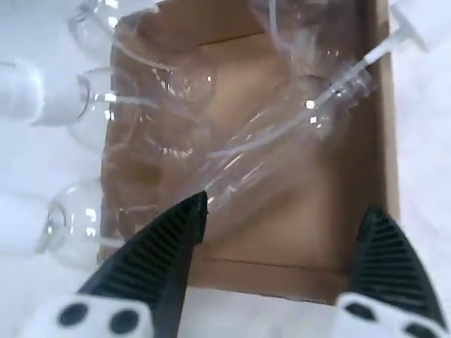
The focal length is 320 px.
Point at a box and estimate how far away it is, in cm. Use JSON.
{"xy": [290, 235], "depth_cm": 19.6}
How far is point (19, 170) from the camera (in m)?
0.311
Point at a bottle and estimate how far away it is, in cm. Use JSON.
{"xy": [74, 227], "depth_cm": 27.3}
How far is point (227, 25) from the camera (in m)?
0.224
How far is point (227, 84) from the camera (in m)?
0.237
